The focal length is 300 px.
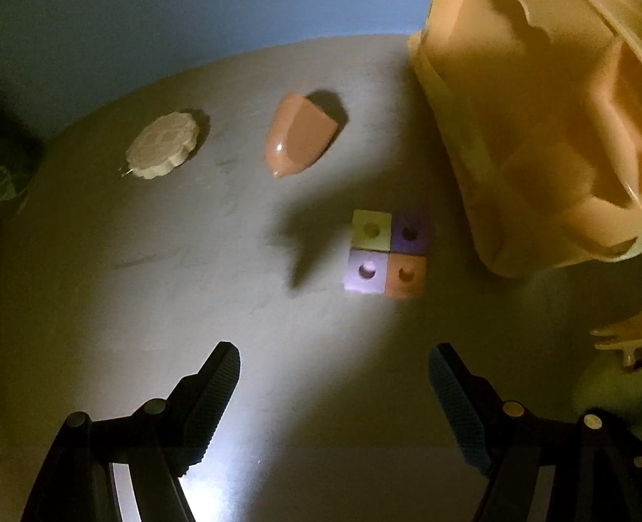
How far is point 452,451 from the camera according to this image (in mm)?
157

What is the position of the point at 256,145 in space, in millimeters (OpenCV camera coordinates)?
(-47, -83, 203)

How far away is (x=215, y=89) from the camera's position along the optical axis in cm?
21.7

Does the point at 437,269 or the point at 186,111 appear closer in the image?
the point at 437,269

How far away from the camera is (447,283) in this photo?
0.579 ft

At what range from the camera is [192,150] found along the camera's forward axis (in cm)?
20.6

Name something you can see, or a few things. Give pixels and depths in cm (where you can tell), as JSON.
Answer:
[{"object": "grey tabletop", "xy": [136, 294], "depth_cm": 19.1}, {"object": "container", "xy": [552, 122]}, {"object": "cream scalloped disc", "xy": [163, 144], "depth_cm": 19.5}]

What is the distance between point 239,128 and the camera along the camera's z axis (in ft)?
0.68

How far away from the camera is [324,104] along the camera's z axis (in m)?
0.20

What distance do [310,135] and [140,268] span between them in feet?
0.50

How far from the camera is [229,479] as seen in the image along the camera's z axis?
0.16 metres

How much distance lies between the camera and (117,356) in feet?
0.60

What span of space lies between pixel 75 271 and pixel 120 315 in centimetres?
7.1

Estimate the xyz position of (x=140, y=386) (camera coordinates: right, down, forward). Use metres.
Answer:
(-0.134, 0.093, 0.179)

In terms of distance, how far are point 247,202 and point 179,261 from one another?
0.206ft

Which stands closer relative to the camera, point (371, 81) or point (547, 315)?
point (547, 315)

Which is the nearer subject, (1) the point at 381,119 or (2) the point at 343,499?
(2) the point at 343,499

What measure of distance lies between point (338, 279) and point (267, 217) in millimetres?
62
